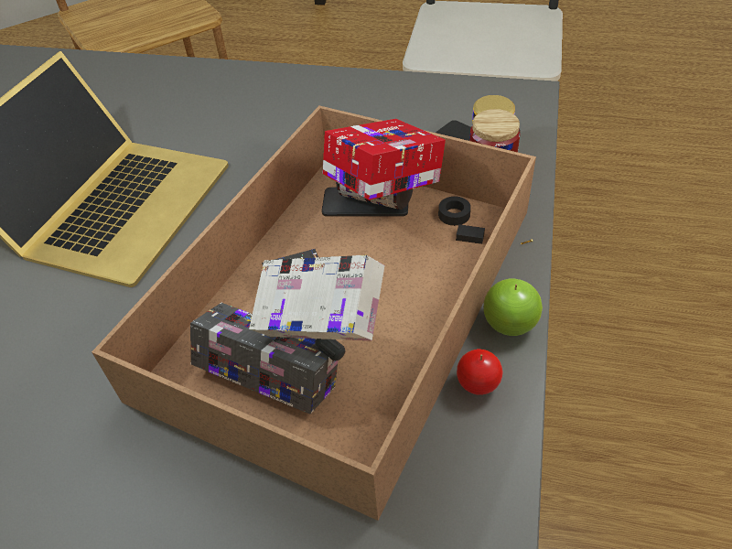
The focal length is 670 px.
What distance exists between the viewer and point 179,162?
1.293 meters

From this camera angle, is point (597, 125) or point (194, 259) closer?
point (194, 259)

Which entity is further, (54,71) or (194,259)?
(54,71)

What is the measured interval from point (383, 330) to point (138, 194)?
0.555 m

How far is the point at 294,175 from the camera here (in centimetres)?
118.5

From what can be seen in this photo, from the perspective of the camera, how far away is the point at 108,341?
2.838 ft

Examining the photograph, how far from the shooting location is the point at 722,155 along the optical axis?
2255mm

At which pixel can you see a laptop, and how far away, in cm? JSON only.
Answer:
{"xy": [89, 181], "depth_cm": 125.9}

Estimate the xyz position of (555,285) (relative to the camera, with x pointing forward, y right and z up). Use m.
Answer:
(1.902, 0.541, -0.030)

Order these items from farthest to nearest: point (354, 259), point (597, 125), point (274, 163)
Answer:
1. point (597, 125)
2. point (274, 163)
3. point (354, 259)

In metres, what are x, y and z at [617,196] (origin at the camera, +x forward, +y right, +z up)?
(2.143, 0.806, 0.251)

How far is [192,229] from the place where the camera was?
3.864ft

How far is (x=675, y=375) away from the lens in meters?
1.677

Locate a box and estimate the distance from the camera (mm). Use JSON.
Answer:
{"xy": [318, 297], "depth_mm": 817}

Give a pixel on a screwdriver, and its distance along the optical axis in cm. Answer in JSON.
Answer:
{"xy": [330, 348], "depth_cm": 87.1}

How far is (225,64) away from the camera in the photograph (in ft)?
5.119

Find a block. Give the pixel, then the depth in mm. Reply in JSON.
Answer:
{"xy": [470, 233], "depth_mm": 1107}

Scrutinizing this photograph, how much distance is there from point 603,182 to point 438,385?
1.530 metres

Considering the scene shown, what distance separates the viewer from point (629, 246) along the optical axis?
1.989m

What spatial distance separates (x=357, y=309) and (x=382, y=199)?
1.298 feet

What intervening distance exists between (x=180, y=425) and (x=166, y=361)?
0.405 ft
